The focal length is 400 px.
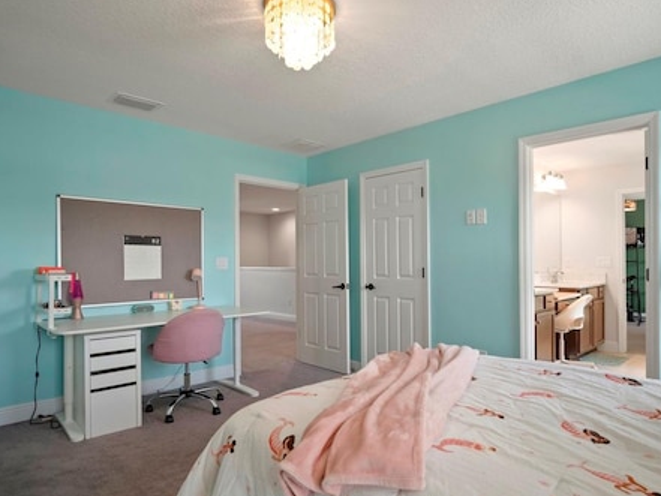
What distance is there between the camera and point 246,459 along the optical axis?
1292mm

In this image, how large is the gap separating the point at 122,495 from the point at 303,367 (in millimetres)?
2575

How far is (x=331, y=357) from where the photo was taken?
14.4ft

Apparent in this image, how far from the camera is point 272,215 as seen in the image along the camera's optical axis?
997 cm

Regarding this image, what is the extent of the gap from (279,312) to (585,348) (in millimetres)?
5626

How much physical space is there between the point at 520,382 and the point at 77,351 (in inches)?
118

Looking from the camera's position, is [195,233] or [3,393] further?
[195,233]

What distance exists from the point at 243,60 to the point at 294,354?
12.0ft

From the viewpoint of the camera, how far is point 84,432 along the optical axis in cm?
283

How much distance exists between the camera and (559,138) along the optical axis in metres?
2.92

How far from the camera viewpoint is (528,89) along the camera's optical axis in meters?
2.99

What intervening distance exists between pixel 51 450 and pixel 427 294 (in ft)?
9.84

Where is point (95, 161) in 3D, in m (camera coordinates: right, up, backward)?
(-1.96, 0.72, -3.54)

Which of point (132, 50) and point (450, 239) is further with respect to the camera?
point (450, 239)

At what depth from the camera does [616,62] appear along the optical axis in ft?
8.39

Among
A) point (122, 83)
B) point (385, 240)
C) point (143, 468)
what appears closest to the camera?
point (143, 468)

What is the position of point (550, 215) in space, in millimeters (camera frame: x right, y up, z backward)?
(3158, 466, -5581)

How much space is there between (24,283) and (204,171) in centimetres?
177

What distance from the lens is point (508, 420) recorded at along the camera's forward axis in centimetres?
128

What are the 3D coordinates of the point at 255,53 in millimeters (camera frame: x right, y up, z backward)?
(-451, 1194, -2552)

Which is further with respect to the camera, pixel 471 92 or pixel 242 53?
pixel 471 92

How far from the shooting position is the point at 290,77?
2.87 metres

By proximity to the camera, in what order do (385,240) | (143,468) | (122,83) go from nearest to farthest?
1. (143,468)
2. (122,83)
3. (385,240)
